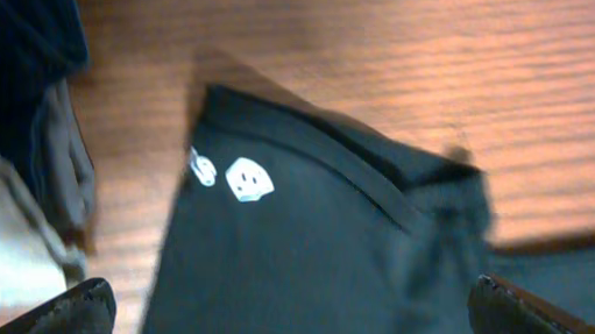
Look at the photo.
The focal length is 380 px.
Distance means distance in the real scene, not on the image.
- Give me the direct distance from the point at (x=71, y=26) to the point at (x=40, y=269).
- 8.1 cm
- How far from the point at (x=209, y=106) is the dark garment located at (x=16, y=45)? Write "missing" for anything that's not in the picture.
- 6.9 cm
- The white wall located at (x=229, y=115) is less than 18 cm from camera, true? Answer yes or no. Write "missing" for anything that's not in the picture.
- missing
